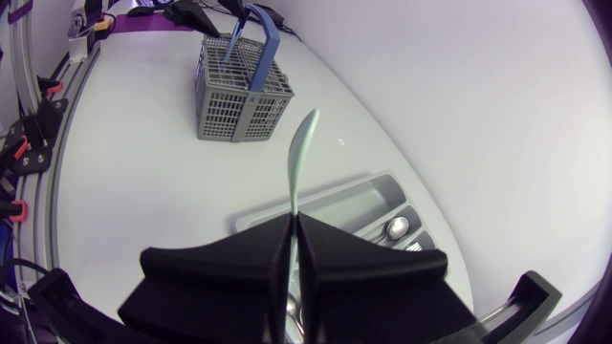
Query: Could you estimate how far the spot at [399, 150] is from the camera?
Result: Approximately 70.2 cm.
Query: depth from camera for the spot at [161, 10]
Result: About 66.5 cm from the camera.
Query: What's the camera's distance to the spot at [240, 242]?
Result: Maybe 6.3 cm.
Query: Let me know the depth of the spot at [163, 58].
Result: That's 45.5 cm.
